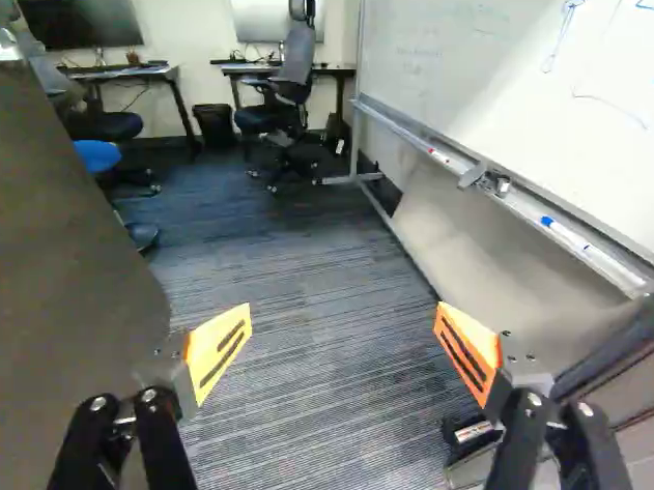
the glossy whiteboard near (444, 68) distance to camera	93.1 cm.
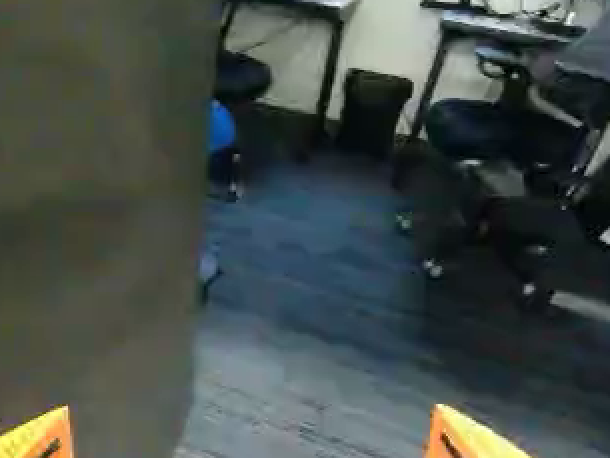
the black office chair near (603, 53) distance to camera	184.6 cm.
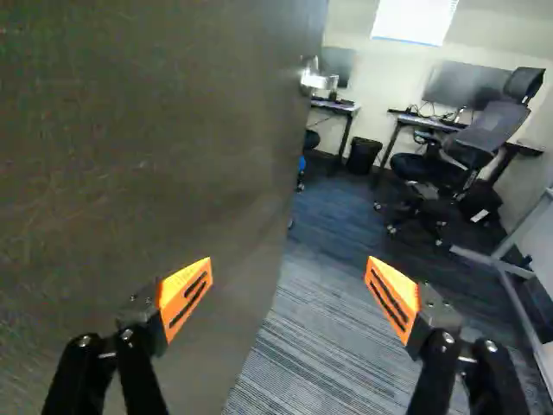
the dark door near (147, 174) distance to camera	17.4 cm.
